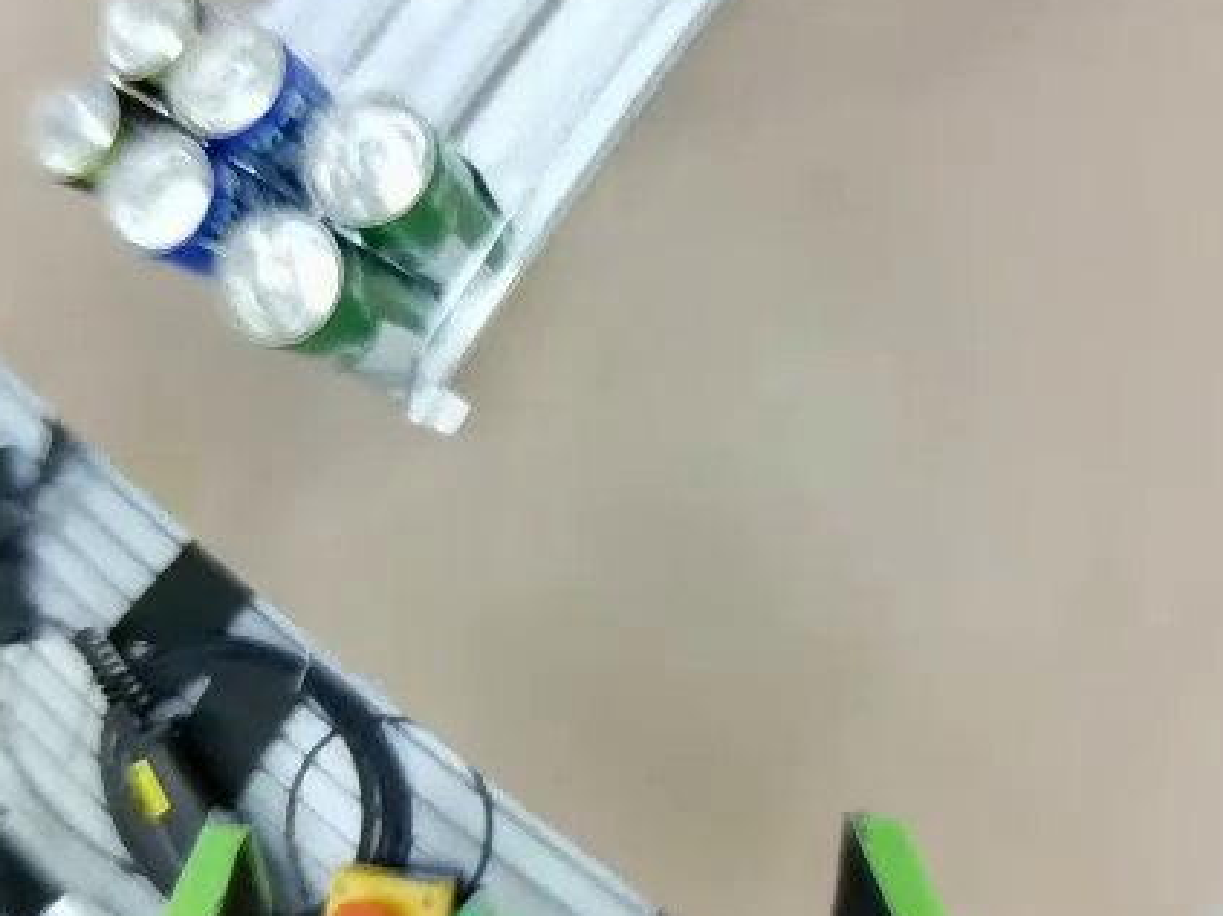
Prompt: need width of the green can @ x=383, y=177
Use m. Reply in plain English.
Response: 0.045 m, roughly.

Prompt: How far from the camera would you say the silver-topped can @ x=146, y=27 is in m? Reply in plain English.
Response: I'd say 0.407 m.

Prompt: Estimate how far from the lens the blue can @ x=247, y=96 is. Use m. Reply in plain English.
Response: 0.380 m or so.

